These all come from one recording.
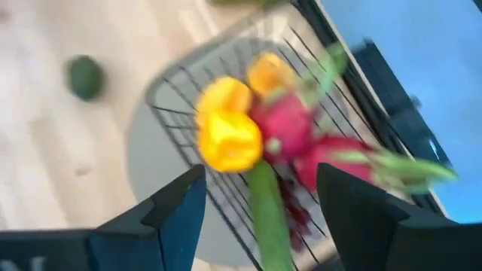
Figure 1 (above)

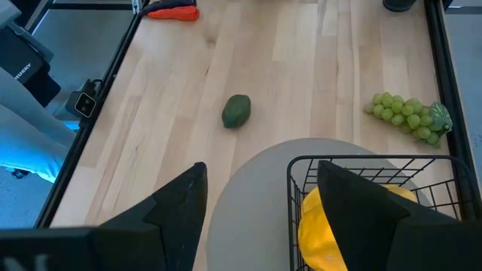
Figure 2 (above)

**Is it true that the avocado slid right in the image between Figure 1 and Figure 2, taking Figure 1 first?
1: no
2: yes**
2

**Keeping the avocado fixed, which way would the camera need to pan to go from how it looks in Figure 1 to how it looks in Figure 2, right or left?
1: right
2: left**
2

